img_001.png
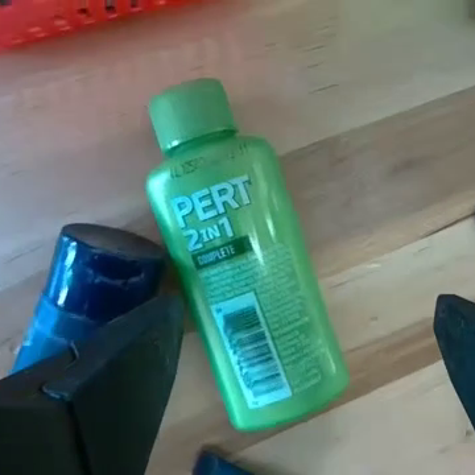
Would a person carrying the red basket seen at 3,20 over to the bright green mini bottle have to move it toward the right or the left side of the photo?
right
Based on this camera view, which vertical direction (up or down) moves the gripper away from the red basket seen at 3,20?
down
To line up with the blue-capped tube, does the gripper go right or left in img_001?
left
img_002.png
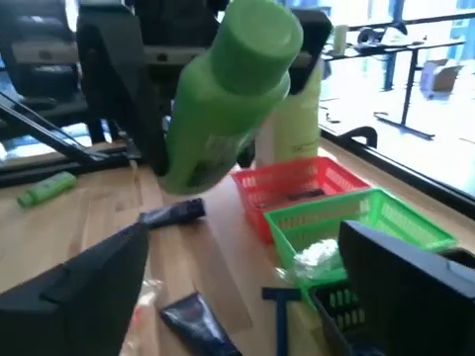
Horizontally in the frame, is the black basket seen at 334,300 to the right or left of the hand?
right
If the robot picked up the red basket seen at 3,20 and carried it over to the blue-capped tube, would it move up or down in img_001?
down
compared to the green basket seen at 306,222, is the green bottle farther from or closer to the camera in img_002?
closer
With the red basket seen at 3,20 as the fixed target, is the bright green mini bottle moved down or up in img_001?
up
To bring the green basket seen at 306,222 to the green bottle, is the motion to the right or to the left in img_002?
left
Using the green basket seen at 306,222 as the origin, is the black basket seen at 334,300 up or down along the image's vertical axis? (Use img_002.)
down
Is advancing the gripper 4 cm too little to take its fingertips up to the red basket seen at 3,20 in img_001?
no
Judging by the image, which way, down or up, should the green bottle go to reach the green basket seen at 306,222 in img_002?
down
